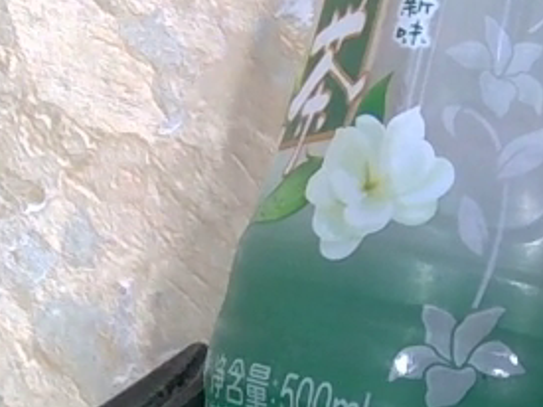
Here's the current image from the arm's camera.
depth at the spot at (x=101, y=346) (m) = 0.161
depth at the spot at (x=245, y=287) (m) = 0.119
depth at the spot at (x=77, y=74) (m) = 0.167
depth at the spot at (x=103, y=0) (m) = 0.169
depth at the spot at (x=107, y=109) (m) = 0.167
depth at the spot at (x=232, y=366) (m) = 0.117
